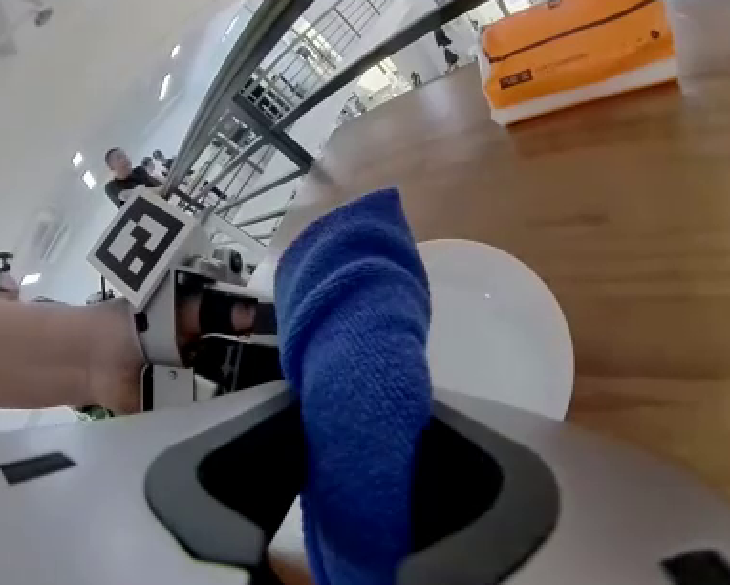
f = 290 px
- Is the gap between the camera and point (471, 52) smaller than 2m?
Options: No | Yes
- No
- Where along the depth axis is the blue cloth located at (358, 329), counting from the camera?
Options: 0.02m | 0.03m | 0.05m | 0.08m
- 0.08m
- What is the direct line distance between point (606, 100) and the blue cloth located at (358, 329)?
Options: 0.26m | 0.48m
- 0.26m
- which is deeper point (593, 260) or point (386, 113)
Options: point (386, 113) | point (593, 260)
- point (386, 113)
- Distance to point (583, 234) exceeds distance to point (260, 408) by how much?
Options: 0.07m | 0.14m
- 0.07m
